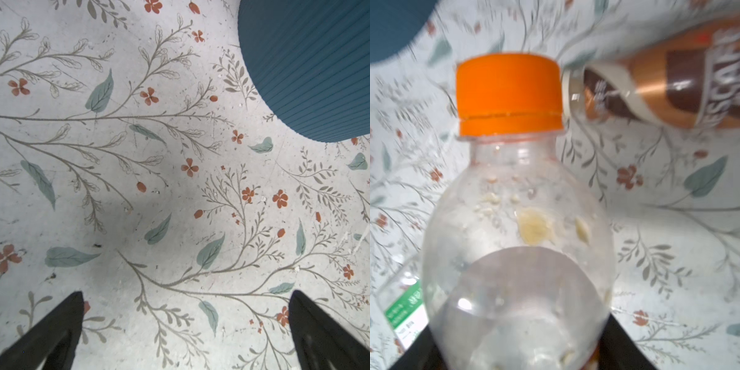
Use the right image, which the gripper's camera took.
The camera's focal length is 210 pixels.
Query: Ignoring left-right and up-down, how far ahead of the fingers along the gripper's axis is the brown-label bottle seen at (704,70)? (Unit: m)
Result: about 0.053 metres
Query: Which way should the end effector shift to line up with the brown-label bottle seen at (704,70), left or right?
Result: right
